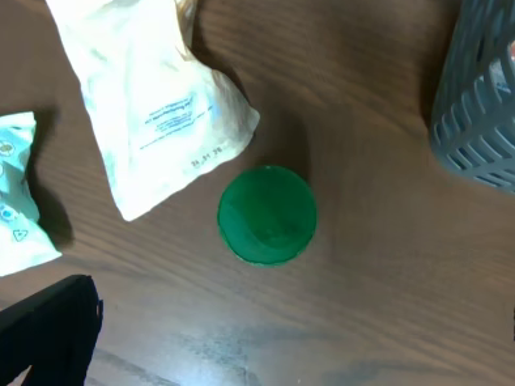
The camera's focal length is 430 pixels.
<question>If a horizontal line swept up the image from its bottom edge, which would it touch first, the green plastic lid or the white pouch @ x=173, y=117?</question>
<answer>the green plastic lid</answer>
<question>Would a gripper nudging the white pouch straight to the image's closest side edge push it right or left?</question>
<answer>left</answer>
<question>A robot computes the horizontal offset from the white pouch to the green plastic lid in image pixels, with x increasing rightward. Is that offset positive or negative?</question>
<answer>positive</answer>
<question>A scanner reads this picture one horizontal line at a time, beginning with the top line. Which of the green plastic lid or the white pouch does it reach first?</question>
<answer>the white pouch</answer>
